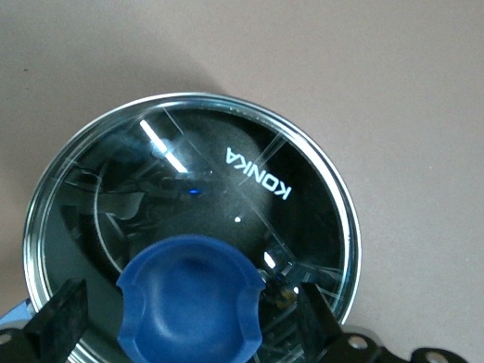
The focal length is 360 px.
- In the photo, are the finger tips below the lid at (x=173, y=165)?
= yes
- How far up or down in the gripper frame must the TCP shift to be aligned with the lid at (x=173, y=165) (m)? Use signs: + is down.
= -0.057
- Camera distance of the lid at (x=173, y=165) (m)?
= 0.230
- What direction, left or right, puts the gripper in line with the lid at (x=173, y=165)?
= left
